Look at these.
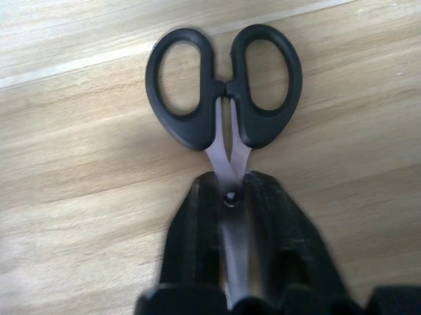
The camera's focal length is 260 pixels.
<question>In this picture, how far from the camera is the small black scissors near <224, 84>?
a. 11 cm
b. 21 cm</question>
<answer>a</answer>
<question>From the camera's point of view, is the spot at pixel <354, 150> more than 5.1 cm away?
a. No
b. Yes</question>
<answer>b</answer>
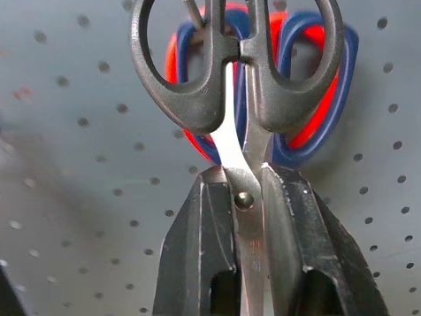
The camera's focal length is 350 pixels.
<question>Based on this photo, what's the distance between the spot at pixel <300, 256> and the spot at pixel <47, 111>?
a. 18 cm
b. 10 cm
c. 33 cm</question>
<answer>a</answer>
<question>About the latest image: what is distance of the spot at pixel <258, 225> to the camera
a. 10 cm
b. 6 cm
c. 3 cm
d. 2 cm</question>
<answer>a</answer>
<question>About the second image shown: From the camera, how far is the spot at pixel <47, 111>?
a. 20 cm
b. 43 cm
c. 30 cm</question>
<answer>a</answer>
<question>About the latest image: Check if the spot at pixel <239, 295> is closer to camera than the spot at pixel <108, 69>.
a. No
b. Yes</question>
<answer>b</answer>
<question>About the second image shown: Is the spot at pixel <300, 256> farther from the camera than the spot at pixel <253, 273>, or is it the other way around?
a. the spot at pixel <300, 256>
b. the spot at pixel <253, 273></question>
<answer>b</answer>
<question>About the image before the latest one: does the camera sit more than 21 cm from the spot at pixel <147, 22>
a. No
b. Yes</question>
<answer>a</answer>
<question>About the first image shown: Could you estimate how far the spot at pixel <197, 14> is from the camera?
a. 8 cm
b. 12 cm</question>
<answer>b</answer>
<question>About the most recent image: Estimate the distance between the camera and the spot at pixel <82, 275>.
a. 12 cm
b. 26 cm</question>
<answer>b</answer>
